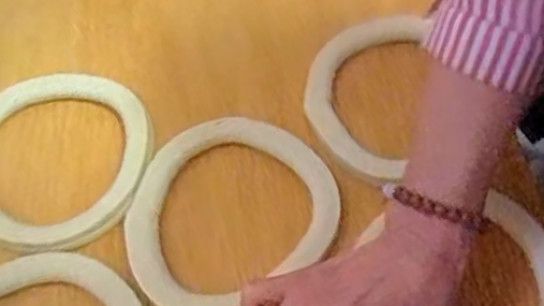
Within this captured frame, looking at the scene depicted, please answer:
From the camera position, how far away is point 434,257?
368 millimetres

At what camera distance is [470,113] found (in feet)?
1.239

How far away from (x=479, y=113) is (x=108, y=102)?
296mm

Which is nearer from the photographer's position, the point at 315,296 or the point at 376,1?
the point at 315,296

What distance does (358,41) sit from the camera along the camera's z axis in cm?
54.9

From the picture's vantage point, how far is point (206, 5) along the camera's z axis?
0.616 metres

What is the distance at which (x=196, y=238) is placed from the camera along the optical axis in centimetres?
51.0

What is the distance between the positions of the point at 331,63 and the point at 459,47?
0.586 ft

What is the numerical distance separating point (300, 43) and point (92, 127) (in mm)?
186

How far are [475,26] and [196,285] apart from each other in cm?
26.7

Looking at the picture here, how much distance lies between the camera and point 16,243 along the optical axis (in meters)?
0.491

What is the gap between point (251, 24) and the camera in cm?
60.6

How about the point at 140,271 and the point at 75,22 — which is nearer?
the point at 140,271

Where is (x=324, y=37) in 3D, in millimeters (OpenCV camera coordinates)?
(45, -100, 594)

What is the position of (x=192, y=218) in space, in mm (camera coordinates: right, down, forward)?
(-58, 48, 513)

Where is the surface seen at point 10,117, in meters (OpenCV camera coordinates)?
(-0.202, -0.027, 0.549)

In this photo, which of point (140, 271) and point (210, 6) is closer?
point (140, 271)

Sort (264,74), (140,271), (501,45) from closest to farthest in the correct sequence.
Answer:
(501,45) < (140,271) < (264,74)

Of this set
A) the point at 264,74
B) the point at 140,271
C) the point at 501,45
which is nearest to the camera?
the point at 501,45

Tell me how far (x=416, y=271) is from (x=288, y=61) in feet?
0.892

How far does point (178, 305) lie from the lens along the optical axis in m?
0.450

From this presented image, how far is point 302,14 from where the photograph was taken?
0.604 m

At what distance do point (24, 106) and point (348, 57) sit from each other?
25.6 cm
